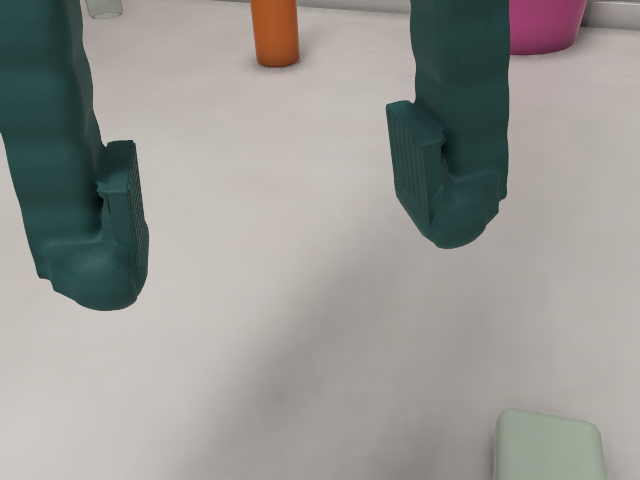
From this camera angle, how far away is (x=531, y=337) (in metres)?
0.365

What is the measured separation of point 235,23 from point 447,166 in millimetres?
981

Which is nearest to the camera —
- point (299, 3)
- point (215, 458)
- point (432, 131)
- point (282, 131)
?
point (432, 131)

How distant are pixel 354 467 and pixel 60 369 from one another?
0.647 ft

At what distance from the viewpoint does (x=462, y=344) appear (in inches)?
14.28

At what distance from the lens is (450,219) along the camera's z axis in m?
0.193

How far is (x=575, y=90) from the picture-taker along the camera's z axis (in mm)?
712

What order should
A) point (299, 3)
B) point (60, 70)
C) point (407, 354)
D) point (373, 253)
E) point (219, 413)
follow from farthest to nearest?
point (299, 3), point (373, 253), point (407, 354), point (219, 413), point (60, 70)

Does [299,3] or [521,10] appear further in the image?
[299,3]

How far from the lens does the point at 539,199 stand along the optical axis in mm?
503

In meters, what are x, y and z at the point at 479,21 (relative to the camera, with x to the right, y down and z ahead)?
(0.046, -0.063, 0.165)

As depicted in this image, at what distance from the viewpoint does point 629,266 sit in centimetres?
42.0

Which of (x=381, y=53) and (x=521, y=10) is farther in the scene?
(x=381, y=53)

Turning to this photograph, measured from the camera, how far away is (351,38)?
95.0 cm

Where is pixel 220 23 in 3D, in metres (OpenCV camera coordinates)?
(-0.188, -0.409, 1.074)

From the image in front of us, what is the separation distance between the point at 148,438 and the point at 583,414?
241mm

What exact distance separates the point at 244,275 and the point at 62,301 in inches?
5.25

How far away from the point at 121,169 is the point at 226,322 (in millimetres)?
227

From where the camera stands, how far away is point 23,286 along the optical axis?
17.07 inches

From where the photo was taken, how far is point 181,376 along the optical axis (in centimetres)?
35.1

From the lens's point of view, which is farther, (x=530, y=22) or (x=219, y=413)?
(x=530, y=22)

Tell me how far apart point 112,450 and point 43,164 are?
20.6 centimetres

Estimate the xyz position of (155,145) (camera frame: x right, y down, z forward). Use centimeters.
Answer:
(-18.3, -10.5, 63.4)
